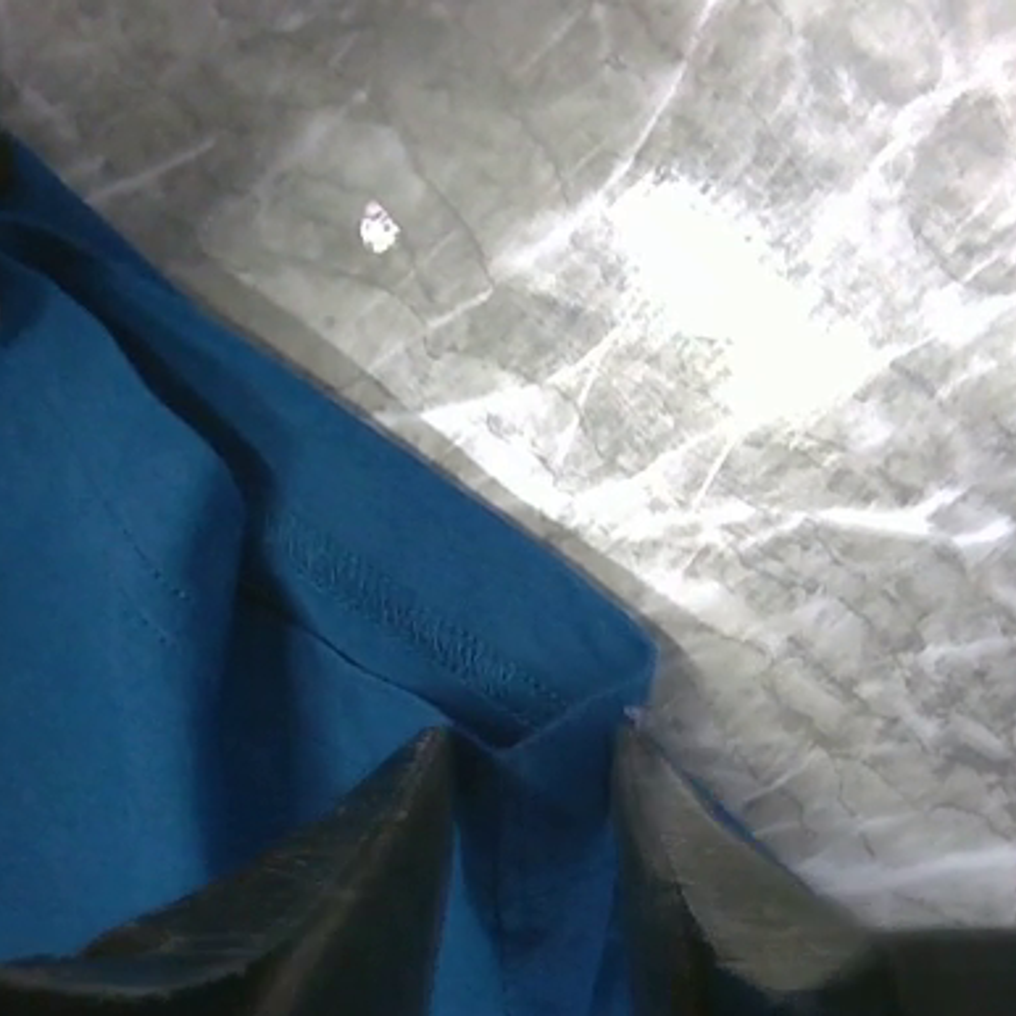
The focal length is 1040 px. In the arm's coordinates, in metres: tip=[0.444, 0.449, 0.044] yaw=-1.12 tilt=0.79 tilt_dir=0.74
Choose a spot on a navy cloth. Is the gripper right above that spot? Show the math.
Navy cloth: pixel (80, 604)
Spot straight below the gripper: (530, 753)
Gap right in the picture ~ -0.071 m
Gap up in the picture ~ 0.021 m
Picture right, in the arm's axes = (cos(yaw), sin(yaw)) = (cos(-1.12), sin(-1.12)) = (0.436, -0.900)
Picture up, in the arm's axes = (-sin(yaw), cos(yaw)) = (0.900, 0.436)
Move = gap right * picture right + gap up * picture up = -0.071 * (0.436, -0.900) + 0.021 * (0.900, 0.436) = (-0.012, 0.073) m
Goal = tip + move = (0.444, 0.449) + (-0.012, 0.073) = (0.432, 0.522) m
Length of the move = sqrt((-0.012)**2 + 0.073**2) = 0.074 m
Lined up (within 0.02 m)? 0.074 >= 0.02, so no
